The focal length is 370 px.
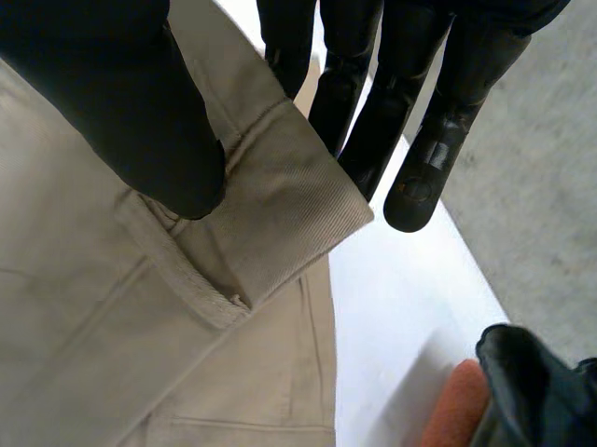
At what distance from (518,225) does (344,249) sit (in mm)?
352

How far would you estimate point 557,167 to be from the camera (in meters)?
0.53

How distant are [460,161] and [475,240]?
0.450 feet

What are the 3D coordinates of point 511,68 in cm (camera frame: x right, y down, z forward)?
(32.2, -22.7, 54.1)

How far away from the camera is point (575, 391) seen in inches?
9.53

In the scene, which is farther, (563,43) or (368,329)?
(563,43)

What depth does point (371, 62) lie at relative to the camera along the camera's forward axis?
0.68 metres

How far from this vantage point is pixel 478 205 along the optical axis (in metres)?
0.61

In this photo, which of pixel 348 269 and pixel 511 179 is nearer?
pixel 348 269

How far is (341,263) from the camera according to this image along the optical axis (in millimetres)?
381

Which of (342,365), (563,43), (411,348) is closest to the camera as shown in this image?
(342,365)

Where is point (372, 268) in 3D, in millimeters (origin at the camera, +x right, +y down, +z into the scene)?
(86, 54, 412)

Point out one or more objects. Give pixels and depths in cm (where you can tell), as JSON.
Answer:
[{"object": "tan garment", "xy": [141, 327]}, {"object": "orange cloth", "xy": [457, 413], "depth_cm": 32.9}]

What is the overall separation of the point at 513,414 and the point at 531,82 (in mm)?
478

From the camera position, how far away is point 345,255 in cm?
39.1

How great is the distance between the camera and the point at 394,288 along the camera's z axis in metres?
0.42

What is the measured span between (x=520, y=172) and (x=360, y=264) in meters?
0.34

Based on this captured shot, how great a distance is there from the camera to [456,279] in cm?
54.5
